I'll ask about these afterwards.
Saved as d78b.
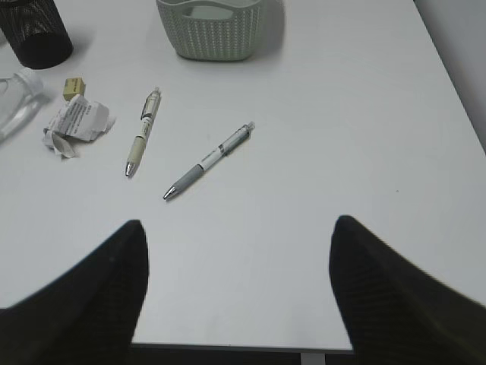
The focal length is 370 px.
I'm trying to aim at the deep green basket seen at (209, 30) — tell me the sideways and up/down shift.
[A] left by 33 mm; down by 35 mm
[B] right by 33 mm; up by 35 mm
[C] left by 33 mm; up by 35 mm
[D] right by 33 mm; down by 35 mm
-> [C] left by 33 mm; up by 35 mm
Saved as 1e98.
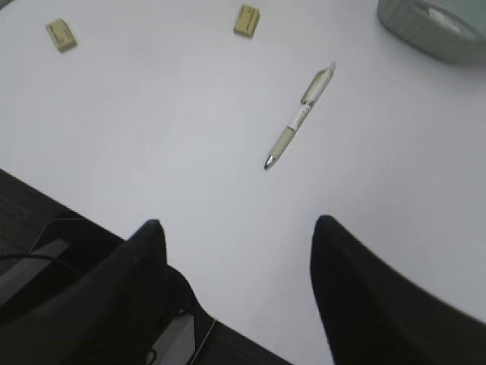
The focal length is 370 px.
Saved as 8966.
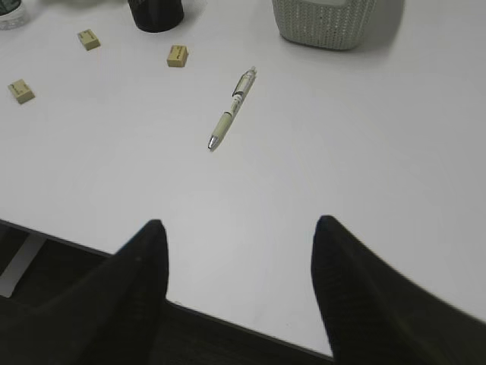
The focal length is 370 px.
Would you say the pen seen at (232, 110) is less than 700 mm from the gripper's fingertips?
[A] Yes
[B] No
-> [A] Yes
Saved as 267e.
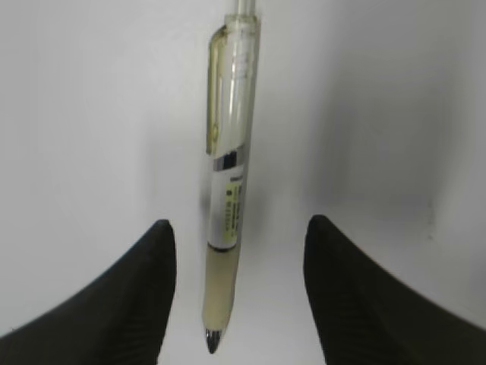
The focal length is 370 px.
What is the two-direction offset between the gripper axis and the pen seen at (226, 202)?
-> left by 5 mm; up by 5 mm
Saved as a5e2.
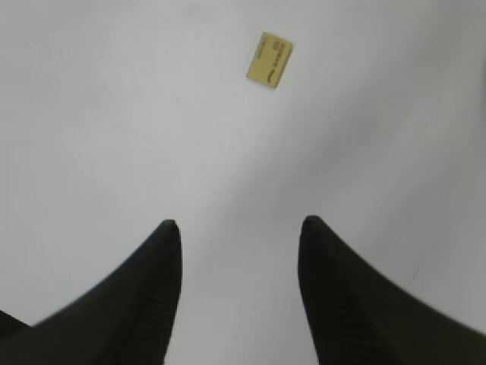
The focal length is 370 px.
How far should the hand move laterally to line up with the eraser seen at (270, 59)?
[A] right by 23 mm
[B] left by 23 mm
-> [A] right by 23 mm
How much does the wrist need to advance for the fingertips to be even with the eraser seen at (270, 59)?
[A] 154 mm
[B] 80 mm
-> [A] 154 mm
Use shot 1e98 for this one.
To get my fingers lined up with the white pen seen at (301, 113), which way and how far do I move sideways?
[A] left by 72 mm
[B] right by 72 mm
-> [B] right by 72 mm
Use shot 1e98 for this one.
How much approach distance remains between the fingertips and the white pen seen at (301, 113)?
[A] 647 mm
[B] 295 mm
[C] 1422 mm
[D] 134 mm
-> [B] 295 mm
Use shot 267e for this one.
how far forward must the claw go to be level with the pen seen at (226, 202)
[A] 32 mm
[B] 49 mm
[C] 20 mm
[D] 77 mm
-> [C] 20 mm
